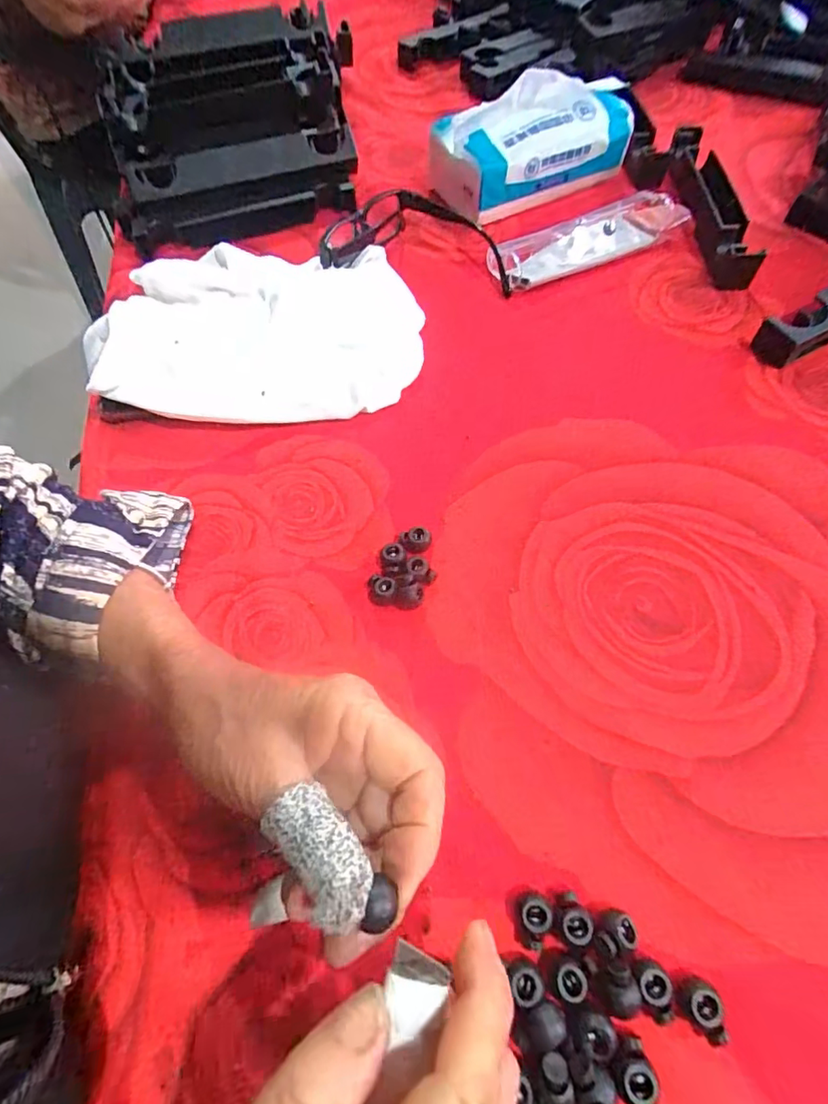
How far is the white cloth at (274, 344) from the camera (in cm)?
38.0
